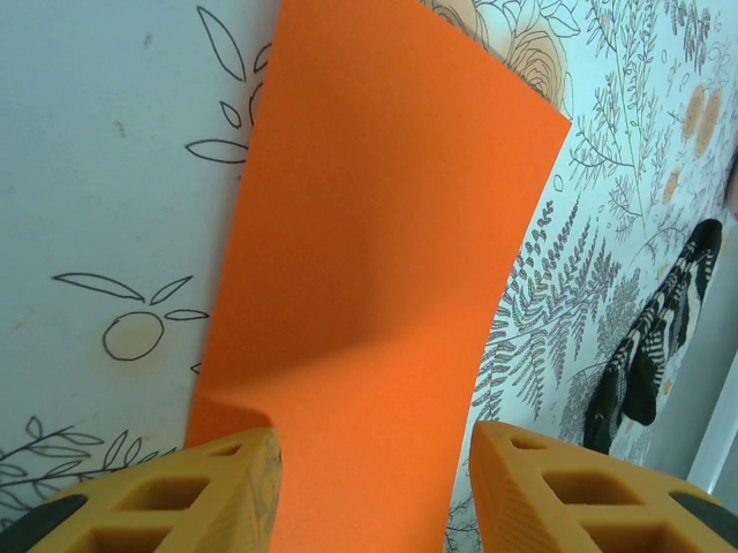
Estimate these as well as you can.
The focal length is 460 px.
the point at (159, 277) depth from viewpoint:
6.8 cm.
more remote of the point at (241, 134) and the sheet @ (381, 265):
The sheet @ (381, 265).
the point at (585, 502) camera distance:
7.2 cm.
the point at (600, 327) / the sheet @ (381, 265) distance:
17.7 cm.
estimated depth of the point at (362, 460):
11.9 cm.
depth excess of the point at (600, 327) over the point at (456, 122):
12.7 cm.
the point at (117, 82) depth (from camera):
5.7 cm.
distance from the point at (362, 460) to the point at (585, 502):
6.0 cm.
